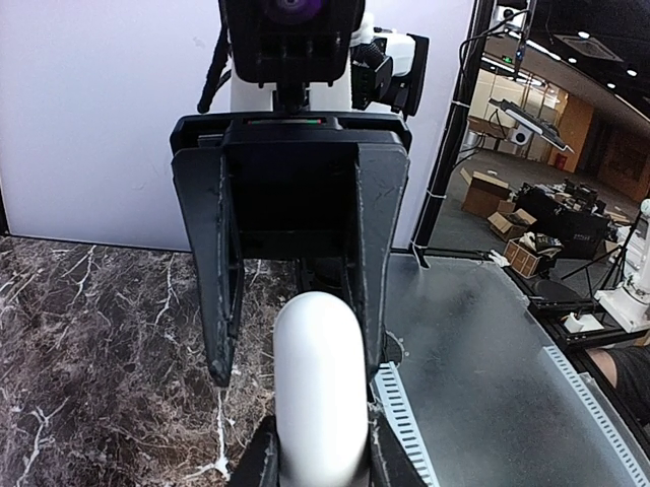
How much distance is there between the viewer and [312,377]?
0.261ft

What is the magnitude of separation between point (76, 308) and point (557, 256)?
130.71 inches

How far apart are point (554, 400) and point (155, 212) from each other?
0.82 m

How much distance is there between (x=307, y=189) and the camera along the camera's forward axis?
0.15m

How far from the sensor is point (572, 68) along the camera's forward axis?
13.597 ft

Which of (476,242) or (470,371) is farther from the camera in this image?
(476,242)

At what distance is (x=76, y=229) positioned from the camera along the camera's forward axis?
2.168ft

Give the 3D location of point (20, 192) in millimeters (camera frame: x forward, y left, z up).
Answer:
(597, 684, 122)

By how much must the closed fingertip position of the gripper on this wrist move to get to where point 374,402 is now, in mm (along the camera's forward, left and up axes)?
(311, -70, -144)

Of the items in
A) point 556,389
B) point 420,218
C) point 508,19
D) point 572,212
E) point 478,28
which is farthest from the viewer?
point 572,212

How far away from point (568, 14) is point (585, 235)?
3.05m

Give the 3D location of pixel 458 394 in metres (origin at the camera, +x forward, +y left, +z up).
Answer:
(0.443, -0.205, -0.216)

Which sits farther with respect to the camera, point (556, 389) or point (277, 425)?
point (556, 389)

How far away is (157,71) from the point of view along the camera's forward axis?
53.7cm

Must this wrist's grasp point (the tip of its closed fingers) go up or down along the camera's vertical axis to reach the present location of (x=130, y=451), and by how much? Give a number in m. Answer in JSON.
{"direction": "down", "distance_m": 0.169}

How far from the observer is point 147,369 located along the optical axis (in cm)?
39.5

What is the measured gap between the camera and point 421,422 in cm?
39.5

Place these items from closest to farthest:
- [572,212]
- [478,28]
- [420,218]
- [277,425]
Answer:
[277,425] < [478,28] < [420,218] < [572,212]

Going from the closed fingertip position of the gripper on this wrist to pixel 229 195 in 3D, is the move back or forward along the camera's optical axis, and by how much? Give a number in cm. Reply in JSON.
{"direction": "forward", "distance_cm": 3.6}

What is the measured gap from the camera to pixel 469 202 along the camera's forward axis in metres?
3.46

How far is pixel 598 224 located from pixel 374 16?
3695 mm

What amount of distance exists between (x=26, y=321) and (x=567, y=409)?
86.7 centimetres

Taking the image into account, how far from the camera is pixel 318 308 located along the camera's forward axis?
0.294ft

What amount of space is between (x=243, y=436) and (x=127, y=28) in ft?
2.23

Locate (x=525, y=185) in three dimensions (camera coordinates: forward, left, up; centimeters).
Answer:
(326.9, -226.1, 64.6)

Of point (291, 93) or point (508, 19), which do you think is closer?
point (291, 93)

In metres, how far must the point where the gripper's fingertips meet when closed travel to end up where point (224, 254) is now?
0.06
